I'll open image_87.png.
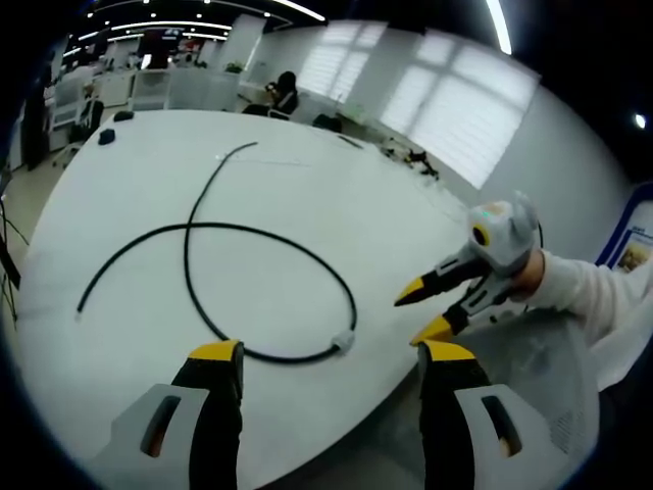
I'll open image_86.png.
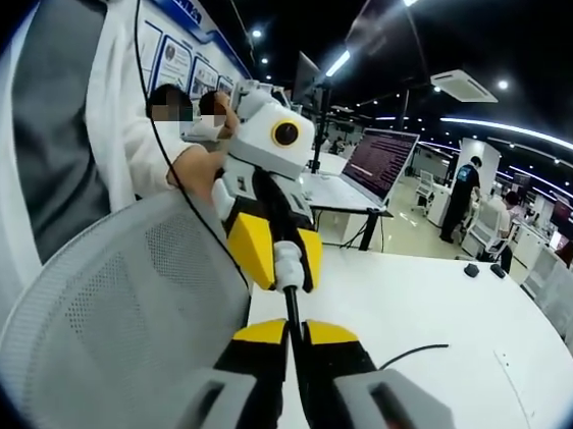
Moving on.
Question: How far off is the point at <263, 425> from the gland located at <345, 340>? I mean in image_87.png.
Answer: Approximately 5 in.

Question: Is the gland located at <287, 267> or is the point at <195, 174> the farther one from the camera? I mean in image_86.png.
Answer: Looks like the point at <195, 174>.

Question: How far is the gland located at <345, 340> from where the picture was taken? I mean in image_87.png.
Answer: The depth is 9 in.

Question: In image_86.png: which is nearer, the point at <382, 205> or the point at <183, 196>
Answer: The point at <183, 196> is closer.

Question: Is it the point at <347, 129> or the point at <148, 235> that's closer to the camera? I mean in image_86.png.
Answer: It looks like the point at <148, 235> is nearer.

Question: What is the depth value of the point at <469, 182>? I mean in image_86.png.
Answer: Roughly 96 in.

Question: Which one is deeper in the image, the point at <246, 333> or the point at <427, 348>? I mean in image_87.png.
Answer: The point at <246, 333>.

